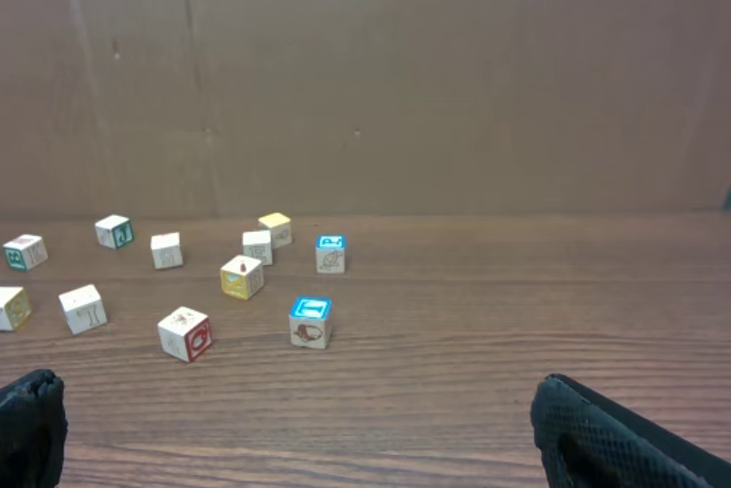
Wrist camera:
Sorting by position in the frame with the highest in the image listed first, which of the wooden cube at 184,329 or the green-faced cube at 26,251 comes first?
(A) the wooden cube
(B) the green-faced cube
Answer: B
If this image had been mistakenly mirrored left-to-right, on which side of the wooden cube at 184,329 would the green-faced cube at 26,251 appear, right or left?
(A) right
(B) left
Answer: A
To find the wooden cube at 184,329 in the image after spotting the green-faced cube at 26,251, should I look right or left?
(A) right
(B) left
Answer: A
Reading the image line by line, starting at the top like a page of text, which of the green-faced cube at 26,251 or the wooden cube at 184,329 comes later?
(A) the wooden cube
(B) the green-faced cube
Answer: A
